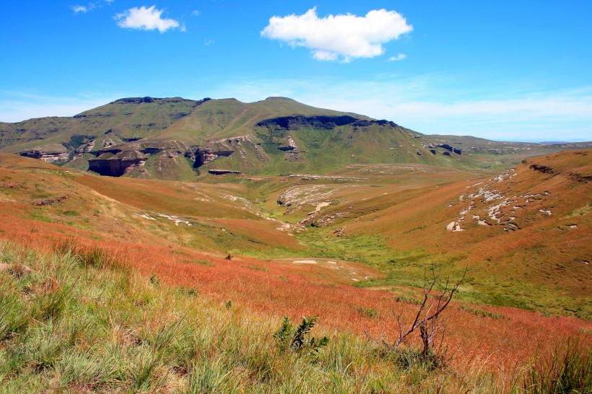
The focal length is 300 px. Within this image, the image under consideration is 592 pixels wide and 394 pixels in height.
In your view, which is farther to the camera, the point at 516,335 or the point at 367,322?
the point at 516,335

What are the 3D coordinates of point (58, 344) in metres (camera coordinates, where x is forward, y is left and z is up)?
(3.47, 2.75, -1.71)

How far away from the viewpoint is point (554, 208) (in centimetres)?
3909

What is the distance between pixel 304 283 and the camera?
1884cm

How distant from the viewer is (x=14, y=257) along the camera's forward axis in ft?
21.1

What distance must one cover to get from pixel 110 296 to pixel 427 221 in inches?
2335

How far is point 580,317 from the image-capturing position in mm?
22234

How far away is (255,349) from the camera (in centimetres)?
393

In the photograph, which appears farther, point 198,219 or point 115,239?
point 198,219

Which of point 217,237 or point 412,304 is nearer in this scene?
point 412,304

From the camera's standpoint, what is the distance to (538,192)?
149ft

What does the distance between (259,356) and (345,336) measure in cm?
176

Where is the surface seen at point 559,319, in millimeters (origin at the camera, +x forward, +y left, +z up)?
(20406, -17988, -8342)

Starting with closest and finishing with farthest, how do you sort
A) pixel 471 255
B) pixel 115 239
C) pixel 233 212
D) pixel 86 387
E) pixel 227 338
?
pixel 86 387 < pixel 227 338 < pixel 115 239 < pixel 471 255 < pixel 233 212

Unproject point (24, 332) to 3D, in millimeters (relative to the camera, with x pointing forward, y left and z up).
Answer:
(3754, 3409, -1698)

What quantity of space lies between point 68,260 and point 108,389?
4926mm

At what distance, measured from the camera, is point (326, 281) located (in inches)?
974

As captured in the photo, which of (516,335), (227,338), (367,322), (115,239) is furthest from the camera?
(115,239)

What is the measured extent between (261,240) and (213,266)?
112 feet

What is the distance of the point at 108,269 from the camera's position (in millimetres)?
6754

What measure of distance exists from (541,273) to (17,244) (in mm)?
39048

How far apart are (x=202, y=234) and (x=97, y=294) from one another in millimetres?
41948

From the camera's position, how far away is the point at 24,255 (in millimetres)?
6758
